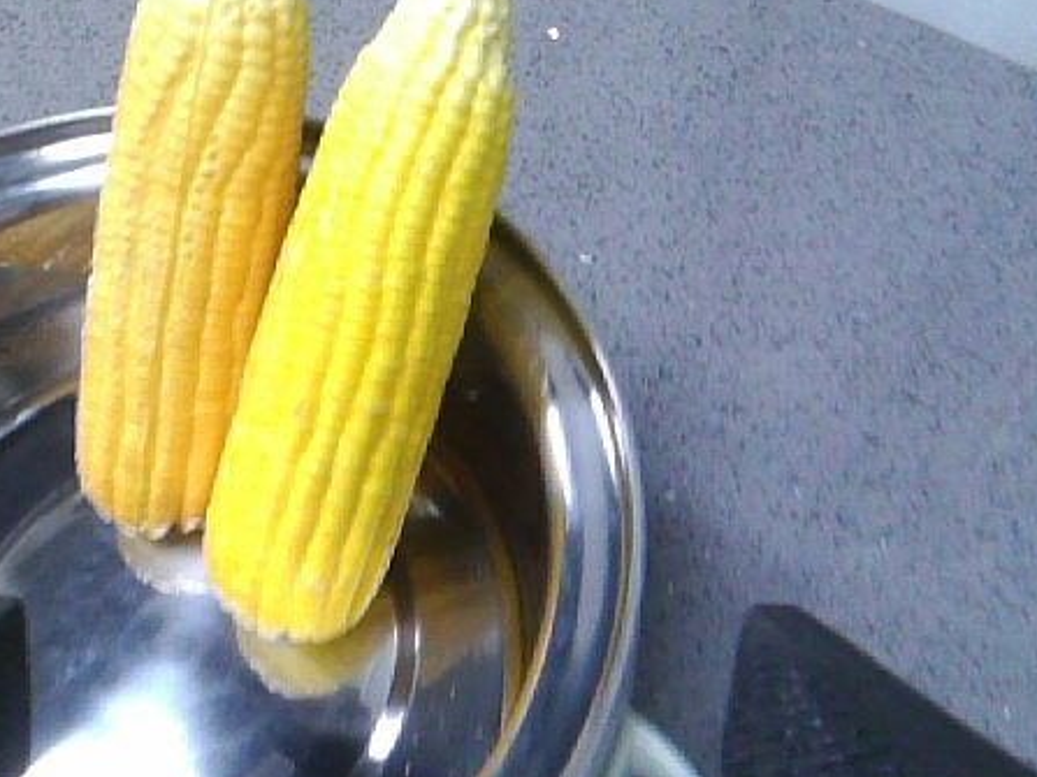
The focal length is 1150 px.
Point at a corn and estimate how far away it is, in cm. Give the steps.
Pixel: (386, 237)
Edges: (287, 239), (468, 295)
Size in pixels = √((468 − 287)² + (295 − 239)²) = 189 px
Physical size ≈ 4.4 cm
Distance = focal length × physical size ÷ size in pixels = 1150 × 4.4 ÷ 189 = 26.8 cm
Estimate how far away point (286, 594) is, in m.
0.287
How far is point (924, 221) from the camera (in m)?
0.462
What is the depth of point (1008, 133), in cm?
48.6
